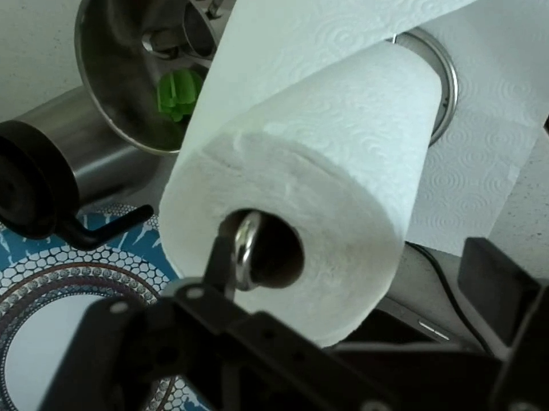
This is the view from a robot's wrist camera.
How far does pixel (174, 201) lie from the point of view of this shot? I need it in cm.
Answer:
18.6 centimeters
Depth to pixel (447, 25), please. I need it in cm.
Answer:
36.5 centimeters
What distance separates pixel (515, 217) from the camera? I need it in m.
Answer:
0.426 meters
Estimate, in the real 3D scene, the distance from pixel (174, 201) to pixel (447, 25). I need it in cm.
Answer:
30.6 centimeters
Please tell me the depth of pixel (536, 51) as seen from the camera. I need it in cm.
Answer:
34.5 centimeters
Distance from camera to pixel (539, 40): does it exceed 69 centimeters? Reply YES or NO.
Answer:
NO
